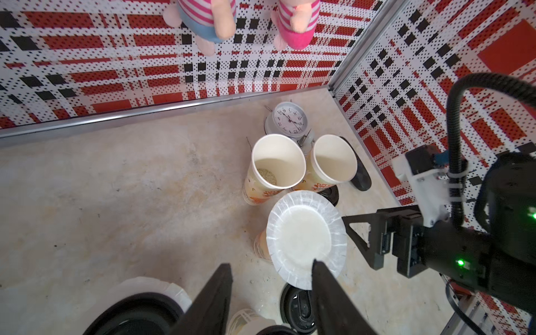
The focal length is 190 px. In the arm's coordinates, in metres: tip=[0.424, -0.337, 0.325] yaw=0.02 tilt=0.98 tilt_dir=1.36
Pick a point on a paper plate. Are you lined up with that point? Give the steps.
Paper plate: pixel (301, 241)
Going straight down, the gripper lands at: (219, 269)
Offset right in the image ≈ 0.092 m
Offset up in the image ≈ 0.032 m
Image right, in the arm's axes = (cos(yaw), sin(yaw)) = (cos(0.02), sin(0.02)) = (1.000, 0.020)
Image up, in the arm's axes = (-sin(yaw), cos(yaw)) = (-0.020, 1.000)
Move = offset right × image right + offset up × image up = 0.092 × (1.000, 0.020) + 0.032 × (-0.020, 1.000) = (0.091, 0.034) m
New position = tip + move = (0.424, -0.337) + (0.091, 0.034) = (0.515, -0.303) m
Length of the move = √(0.091² + 0.034²) = 0.097 m
Lined up (within 0.02 m)? 0.097 ≥ 0.02, so no
